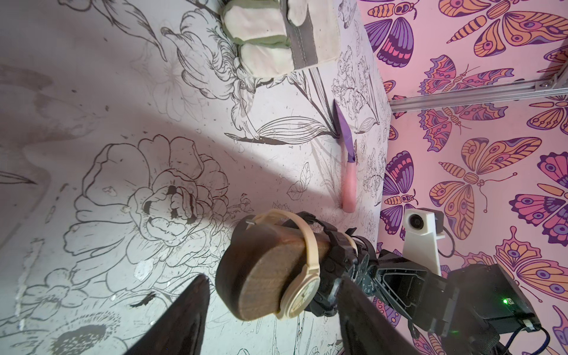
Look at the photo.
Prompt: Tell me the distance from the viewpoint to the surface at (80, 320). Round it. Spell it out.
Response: Eleven centimetres

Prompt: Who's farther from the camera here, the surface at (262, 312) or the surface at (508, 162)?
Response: The surface at (508, 162)

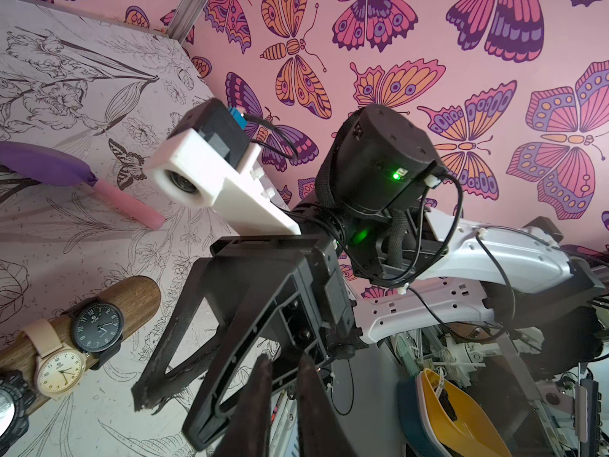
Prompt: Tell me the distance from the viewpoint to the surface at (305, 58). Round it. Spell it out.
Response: Sixty-two centimetres

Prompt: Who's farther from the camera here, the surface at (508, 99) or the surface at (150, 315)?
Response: The surface at (508, 99)

